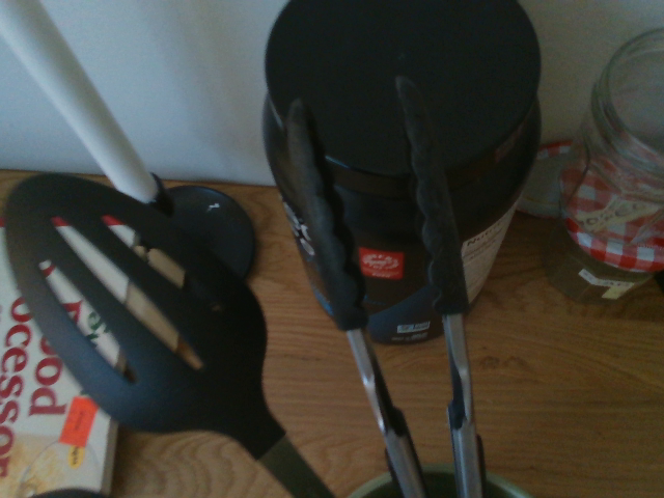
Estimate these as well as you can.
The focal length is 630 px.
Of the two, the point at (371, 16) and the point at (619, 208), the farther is the point at (619, 208).
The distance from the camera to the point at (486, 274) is 356 millimetres.
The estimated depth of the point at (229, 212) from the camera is 440 millimetres.
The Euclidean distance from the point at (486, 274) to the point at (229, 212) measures 184 millimetres.
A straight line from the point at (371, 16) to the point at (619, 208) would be 163 millimetres long.
